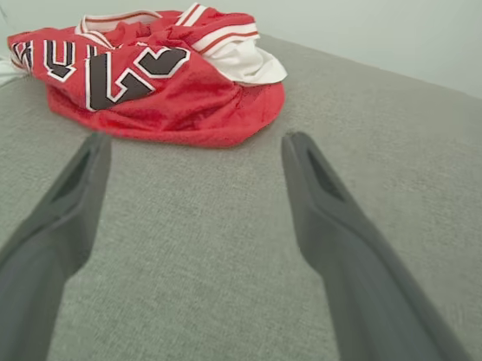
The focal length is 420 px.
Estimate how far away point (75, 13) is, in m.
0.857
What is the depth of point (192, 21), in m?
0.446
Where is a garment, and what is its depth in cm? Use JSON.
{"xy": [156, 75], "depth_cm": 32.9}
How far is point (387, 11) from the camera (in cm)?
65.9
